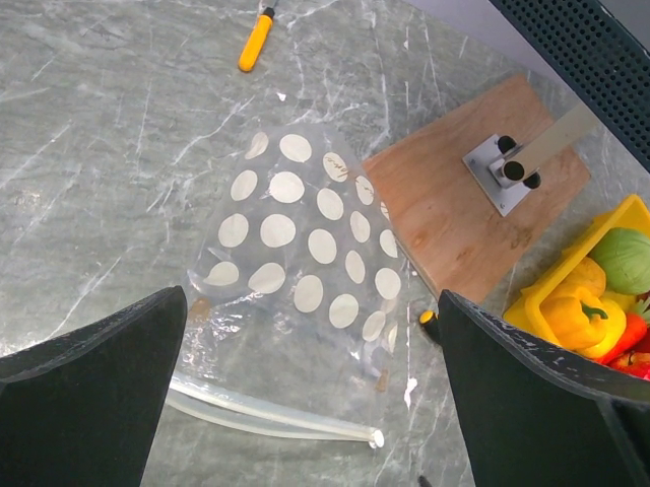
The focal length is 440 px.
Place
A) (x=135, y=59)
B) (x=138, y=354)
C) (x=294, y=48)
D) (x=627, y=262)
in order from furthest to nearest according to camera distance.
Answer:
(x=627, y=262) > (x=294, y=48) > (x=135, y=59) > (x=138, y=354)

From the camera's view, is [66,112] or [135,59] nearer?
[66,112]

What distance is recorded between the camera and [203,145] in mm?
446

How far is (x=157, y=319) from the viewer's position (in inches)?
4.92

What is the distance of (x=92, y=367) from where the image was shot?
91 mm

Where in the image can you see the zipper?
[275, 414]

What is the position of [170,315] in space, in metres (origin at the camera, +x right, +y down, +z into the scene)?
(-0.048, 0.022, 0.135)

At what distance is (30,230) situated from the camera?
1.157 ft

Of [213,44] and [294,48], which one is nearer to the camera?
[213,44]

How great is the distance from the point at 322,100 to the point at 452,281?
0.886 feet

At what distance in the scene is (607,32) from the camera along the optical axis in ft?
0.83

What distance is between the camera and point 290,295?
34.6cm

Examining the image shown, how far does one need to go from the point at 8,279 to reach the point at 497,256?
526 mm

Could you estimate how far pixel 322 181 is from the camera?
1.263 feet

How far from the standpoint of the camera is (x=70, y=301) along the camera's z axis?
13.74 inches

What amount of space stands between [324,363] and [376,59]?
16.58 inches

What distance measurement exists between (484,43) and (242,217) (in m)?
0.61

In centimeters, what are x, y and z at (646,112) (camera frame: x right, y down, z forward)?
(19.2, -7.8, 25.7)
